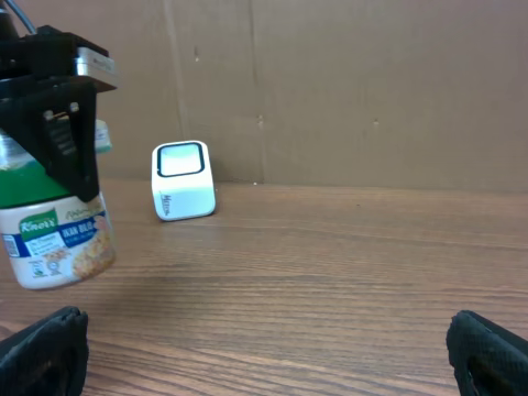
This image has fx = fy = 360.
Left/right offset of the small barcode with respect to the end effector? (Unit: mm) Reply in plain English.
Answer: The horizontal offset in the image from the tool tip to the small barcode is 176 millimeters to the left.
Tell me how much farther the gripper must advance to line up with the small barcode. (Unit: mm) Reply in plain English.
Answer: The forward offset of the small barcode from the gripper's fingertips along the approach axis is 124 millimeters.
